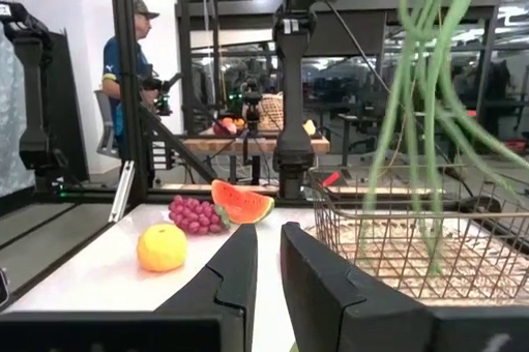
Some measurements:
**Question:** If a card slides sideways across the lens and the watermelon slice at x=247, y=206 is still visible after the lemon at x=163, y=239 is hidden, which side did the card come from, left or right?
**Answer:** Left

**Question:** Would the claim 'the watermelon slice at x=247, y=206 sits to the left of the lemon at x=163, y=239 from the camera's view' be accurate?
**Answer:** No

